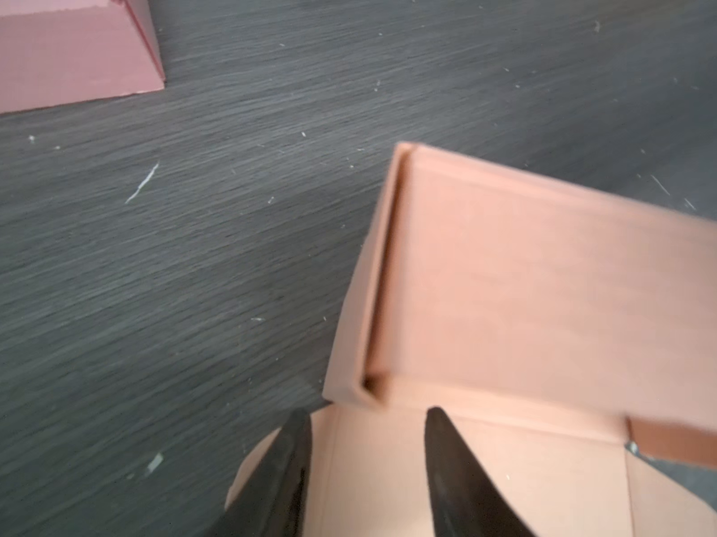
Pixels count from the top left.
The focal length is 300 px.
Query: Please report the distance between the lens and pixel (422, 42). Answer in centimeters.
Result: ~20.0 cm
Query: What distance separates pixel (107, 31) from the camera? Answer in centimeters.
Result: ~13.4 cm
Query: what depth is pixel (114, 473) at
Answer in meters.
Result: ~0.119 m
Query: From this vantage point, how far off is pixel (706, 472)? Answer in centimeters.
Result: ~14.8 cm
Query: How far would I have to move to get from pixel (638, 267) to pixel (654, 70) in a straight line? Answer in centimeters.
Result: ~29.2 cm
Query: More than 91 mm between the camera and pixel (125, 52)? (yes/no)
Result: yes
